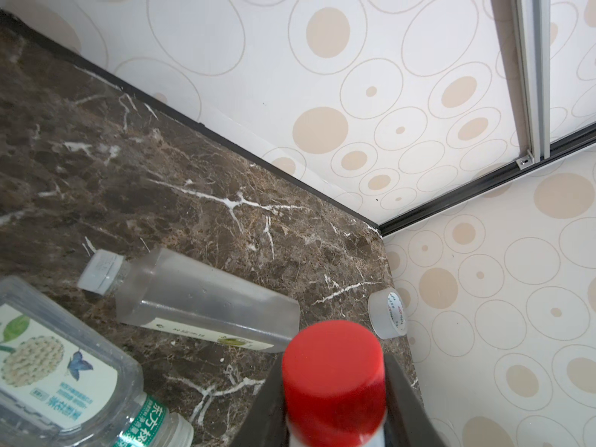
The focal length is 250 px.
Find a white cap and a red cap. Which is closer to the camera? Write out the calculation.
White cap: at (104, 264), depth ≈ 19.7 cm
Red cap: at (333, 368), depth ≈ 7.1 cm
Compare the depths: 7.1 < 19.7
Answer: red cap
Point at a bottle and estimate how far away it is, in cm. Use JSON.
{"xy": [177, 296], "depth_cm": 21.7}
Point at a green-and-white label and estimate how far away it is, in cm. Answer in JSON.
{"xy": [59, 380], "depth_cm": 14.7}
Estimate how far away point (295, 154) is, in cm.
50.6
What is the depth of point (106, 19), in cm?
28.0
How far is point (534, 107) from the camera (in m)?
0.456
